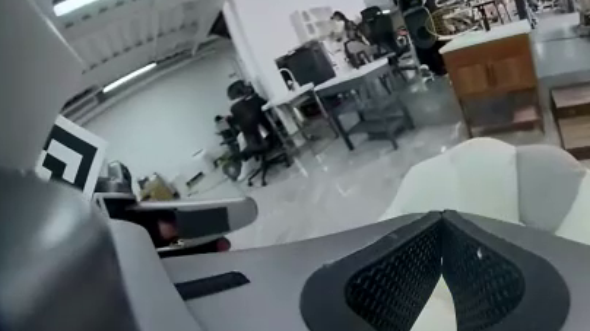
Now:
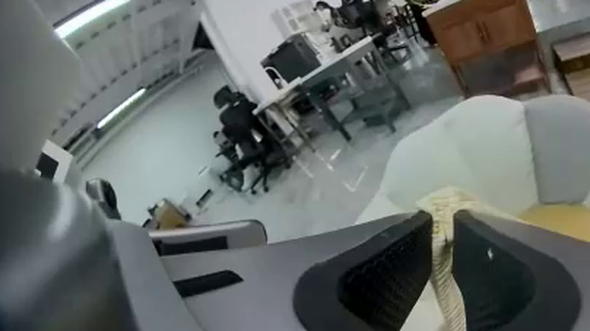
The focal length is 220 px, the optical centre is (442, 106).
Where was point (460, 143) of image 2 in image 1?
[462, 175]
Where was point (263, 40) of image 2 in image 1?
[280, 39]
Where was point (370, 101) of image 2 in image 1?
[376, 116]
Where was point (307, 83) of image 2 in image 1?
[320, 91]
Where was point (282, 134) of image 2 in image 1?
[285, 133]
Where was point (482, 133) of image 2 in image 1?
[480, 169]
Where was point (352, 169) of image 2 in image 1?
[353, 179]
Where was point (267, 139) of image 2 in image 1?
[272, 135]
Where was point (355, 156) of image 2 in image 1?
[357, 167]
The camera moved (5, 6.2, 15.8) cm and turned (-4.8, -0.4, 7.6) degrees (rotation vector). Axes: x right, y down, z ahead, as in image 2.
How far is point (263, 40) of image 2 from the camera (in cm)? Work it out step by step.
Same point in image 1: (280, 39)
Lens distortion: too large to triangulate
Depth ≈ 307.7 cm
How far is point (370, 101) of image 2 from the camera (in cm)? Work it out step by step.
Same point in image 1: (376, 116)
Lens distortion: small
Corrected for the turn = (376, 116) rotated by (4.8, 0.4, -7.6) degrees = (378, 106)
Disparity in x = 378 - 370 = 8 px, too small to triangulate
Depth ≈ 225.7 cm
